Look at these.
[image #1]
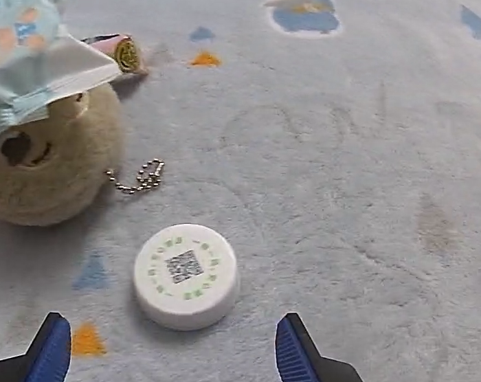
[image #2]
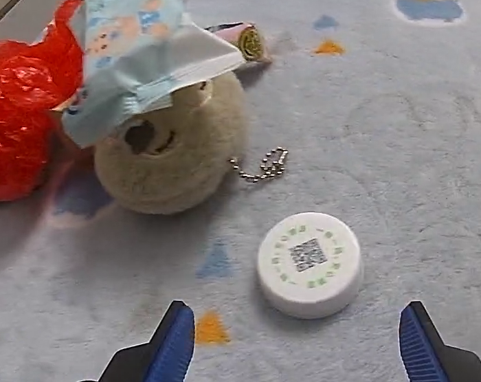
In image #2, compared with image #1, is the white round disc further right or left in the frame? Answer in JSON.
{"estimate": "right"}
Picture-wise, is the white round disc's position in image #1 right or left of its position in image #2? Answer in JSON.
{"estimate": "left"}
